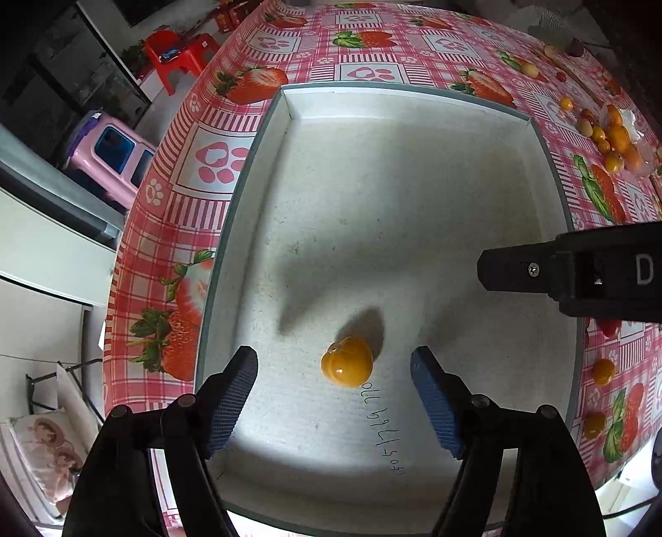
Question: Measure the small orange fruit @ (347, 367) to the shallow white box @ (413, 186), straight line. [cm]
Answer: 12.1 centimeters

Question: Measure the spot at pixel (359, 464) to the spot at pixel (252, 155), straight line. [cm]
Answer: 19.4 centimeters

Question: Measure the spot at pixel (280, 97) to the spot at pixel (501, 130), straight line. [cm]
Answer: 18.1 centimeters

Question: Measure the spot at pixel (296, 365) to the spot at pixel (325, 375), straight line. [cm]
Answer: 2.0 centimeters

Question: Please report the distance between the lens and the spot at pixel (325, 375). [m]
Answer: 0.126 meters

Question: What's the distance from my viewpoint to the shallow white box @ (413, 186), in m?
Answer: 0.155 meters

